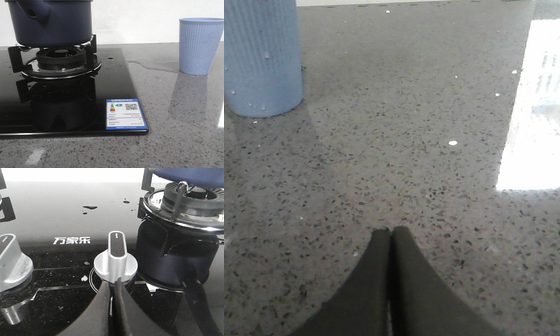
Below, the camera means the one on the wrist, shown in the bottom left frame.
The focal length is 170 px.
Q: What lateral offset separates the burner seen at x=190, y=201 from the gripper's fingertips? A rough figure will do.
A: Looks like 12 centimetres to the right.
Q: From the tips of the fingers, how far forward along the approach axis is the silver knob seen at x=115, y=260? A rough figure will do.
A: About 3 centimetres.
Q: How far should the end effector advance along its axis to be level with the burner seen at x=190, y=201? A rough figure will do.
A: 17 centimetres.
